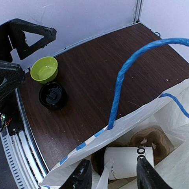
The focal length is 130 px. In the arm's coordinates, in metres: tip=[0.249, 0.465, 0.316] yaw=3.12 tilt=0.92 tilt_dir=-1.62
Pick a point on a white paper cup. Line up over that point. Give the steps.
White paper cup: pixel (125, 160)
Going straight down, the gripper lands at: (110, 163)
Offset right in the picture ≈ 0.032 m
Offset up in the picture ≈ 0.005 m
Picture right, in the arm's axes = (cos(yaw), sin(yaw)) = (cos(3.12), sin(3.12)) = (-1.000, 0.022)
Picture up, in the arm's axes = (-sin(yaw), cos(yaw)) = (-0.022, -1.000)
Move = offset right · picture right + offset up · picture up = 0.032 · (-1.000, 0.022) + 0.005 · (-0.022, -1.000) = (-0.032, -0.004) m
Target = tip + move = (0.249, 0.465) + (-0.032, -0.004) = (0.217, 0.461) m
Distance to move = √((-0.032)² + (-0.004)²) = 0.032 m
Lined up before the move (within 0.02 m)? 0.032 ≥ 0.02, so no
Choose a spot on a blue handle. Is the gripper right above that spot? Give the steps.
Blue handle: pixel (119, 83)
Going straight down, the gripper lands at: (110, 163)
Offset right in the picture ≈ 0.004 m
Offset up in the picture ≈ 0.057 m
Picture right, in the arm's axes = (cos(yaw), sin(yaw)) = (cos(3.12), sin(3.12)) = (-1.000, 0.022)
Picture up, in the arm's axes = (-sin(yaw), cos(yaw)) = (-0.022, -1.000)
Move = offset right · picture right + offset up · picture up = 0.004 · (-1.000, 0.022) + 0.057 · (-0.022, -1.000) = (-0.005, -0.057) m
Target = tip + move = (0.249, 0.465) + (-0.005, -0.057) = (0.244, 0.408) m
Distance to move = √((-0.005)² + (-0.057)²) = 0.057 m
Lined up (within 0.02 m)? 0.057 ≥ 0.02, so no
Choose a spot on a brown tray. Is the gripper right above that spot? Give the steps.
Brown tray: pixel (151, 143)
Going straight down, the gripper lands at: (110, 163)
Offset right in the picture ≈ 0.130 m
Offset up in the picture ≈ 0.055 m
Picture right, in the arm's axes = (cos(yaw), sin(yaw)) = (cos(3.12), sin(3.12)) = (-1.000, 0.022)
Picture up, in the arm's axes = (-sin(yaw), cos(yaw)) = (-0.022, -1.000)
Move = offset right · picture right + offset up · picture up = 0.130 · (-1.000, 0.022) + 0.055 · (-0.022, -1.000) = (-0.131, -0.052) m
Target = tip + move = (0.249, 0.465) + (-0.131, -0.052) = (0.118, 0.413) m
Distance to move = √((-0.131)² + (-0.052)²) = 0.141 m
Lined up (within 0.02 m)? 0.141 ≥ 0.02, so no
